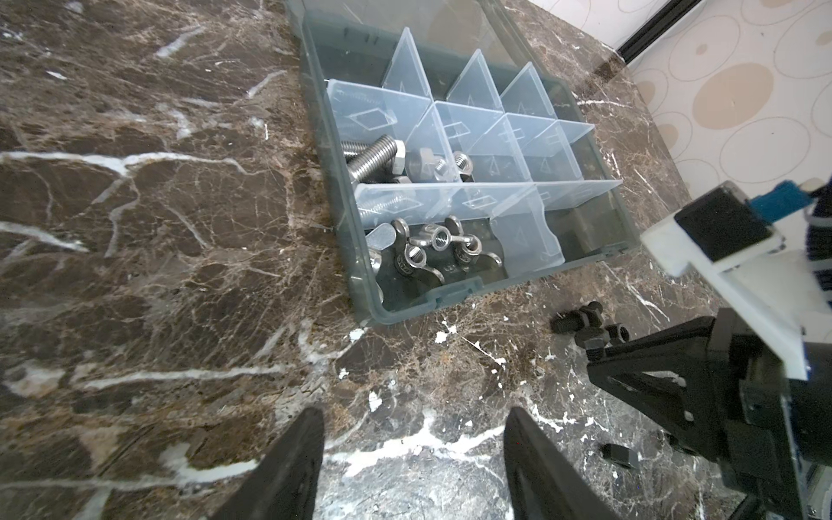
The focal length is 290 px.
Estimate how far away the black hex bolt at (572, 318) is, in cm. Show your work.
Actual span: about 4.9 cm
Edges: (550, 323), (601, 313)
Span in pixels = sqrt((601 - 550)^2 + (323 - 313)^2) = 52 px
Depth = focal length * actual span / span in pixels = 290 * 4.9 / 52 = 27.3 cm
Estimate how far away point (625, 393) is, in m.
0.211
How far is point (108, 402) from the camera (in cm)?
12.8
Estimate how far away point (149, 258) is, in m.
0.151
